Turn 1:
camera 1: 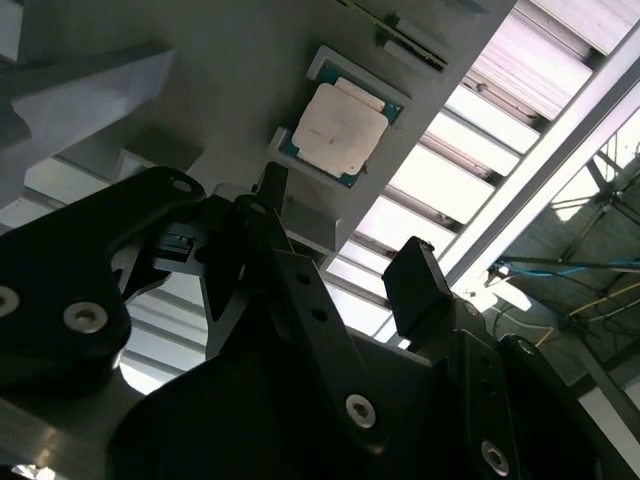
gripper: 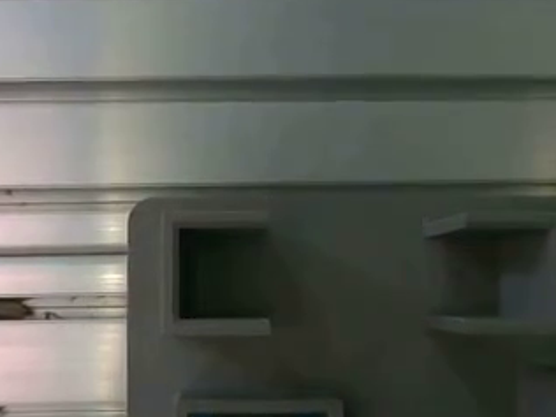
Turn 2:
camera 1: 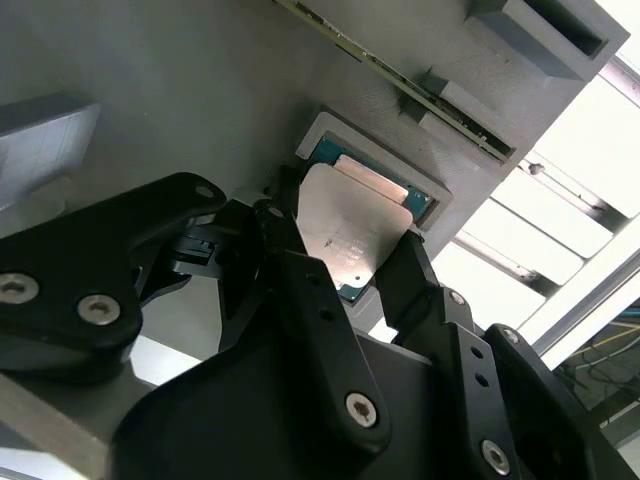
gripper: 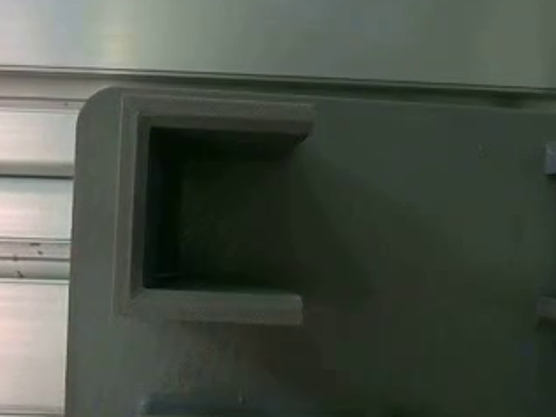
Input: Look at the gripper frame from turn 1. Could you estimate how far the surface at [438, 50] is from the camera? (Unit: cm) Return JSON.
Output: {"value_cm": 27.1}
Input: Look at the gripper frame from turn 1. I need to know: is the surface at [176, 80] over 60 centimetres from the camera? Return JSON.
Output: {"value": false}
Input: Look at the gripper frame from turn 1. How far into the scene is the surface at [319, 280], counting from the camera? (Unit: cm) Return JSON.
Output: {"value_cm": 25.1}
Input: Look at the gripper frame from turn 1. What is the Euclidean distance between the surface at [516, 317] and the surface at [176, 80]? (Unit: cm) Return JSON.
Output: {"value_cm": 14.8}
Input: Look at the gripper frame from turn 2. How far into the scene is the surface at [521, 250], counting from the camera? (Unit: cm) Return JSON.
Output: {"value_cm": 16.4}
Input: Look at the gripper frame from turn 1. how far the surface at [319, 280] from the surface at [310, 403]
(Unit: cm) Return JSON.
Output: {"value_cm": 4.4}
